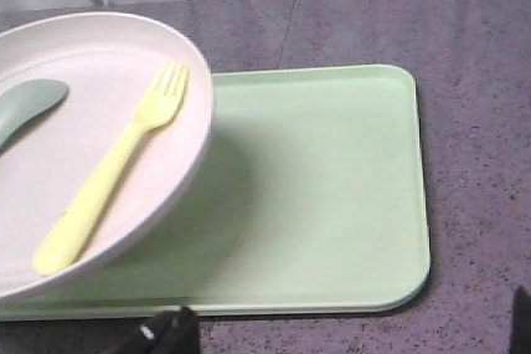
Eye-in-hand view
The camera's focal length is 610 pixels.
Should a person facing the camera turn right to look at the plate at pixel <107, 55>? yes
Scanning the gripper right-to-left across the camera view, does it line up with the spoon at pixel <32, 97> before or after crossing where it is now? after
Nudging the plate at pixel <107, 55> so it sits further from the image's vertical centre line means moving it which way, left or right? left
